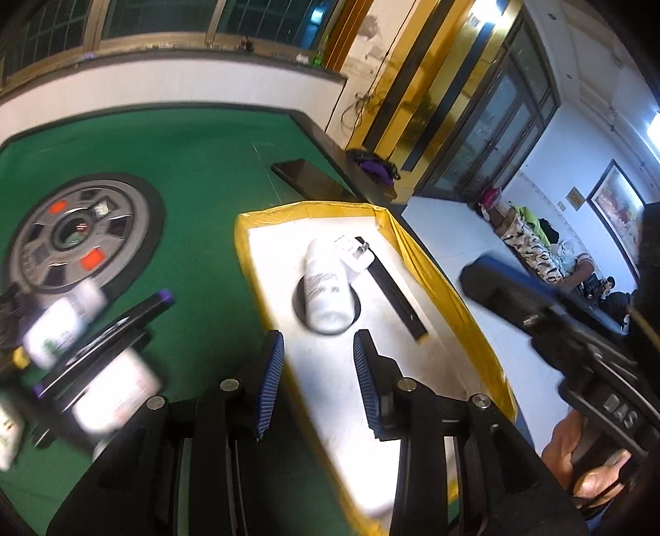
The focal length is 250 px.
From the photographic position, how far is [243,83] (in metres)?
0.960

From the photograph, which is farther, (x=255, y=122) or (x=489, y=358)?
(x=255, y=122)

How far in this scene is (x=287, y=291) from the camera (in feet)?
0.754

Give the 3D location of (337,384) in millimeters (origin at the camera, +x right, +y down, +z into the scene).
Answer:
(16, 92, 193)

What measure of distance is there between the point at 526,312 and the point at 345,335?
0.527 ft

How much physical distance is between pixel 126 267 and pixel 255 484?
0.694 ft

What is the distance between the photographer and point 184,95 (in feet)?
2.814

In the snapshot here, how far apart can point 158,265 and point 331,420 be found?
0.663 ft

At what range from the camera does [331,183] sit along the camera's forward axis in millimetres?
388

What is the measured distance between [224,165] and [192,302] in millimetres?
234

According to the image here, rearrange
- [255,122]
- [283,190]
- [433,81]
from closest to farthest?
[283,190] → [255,122] → [433,81]

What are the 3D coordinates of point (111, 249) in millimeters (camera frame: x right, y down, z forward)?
(-204, -22, 190)

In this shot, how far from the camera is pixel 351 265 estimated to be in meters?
0.253

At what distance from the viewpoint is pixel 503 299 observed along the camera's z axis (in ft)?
0.306

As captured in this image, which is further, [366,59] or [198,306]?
[366,59]

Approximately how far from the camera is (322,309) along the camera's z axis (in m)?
0.189

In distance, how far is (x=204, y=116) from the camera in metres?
0.434

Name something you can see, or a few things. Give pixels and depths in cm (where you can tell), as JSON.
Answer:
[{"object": "white plug", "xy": [355, 256], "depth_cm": 26.0}, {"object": "black strip", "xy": [396, 293], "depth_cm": 27.1}, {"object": "grey round panel", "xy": [78, 235]}, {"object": "dark flat slab", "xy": [309, 177], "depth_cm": 37.4}, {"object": "white bottle", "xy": [325, 285], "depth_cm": 19.1}]
